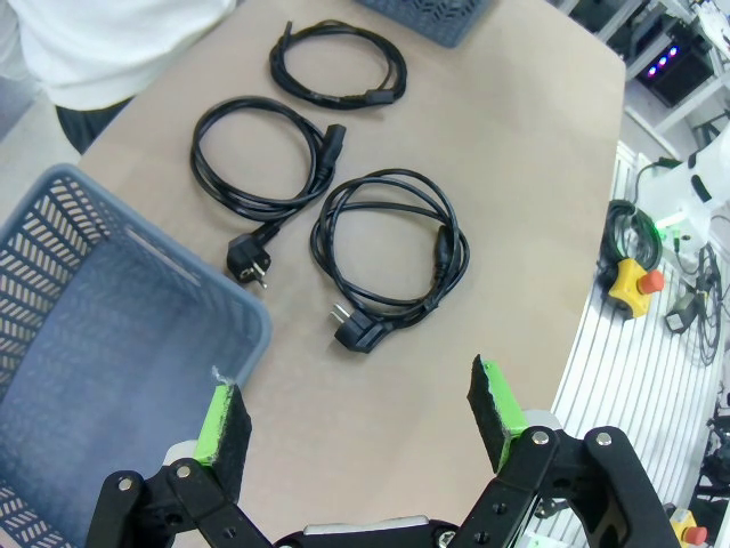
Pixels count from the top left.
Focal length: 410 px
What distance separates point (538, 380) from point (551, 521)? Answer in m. approx. 0.285 metres
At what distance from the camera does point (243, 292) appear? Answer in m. approx. 0.253 metres
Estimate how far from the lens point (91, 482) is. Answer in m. approx. 0.293 metres
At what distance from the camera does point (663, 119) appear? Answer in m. approx. 1.718 metres
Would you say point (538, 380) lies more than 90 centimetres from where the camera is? no
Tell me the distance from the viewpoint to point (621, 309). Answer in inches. approx. 25.5 inches
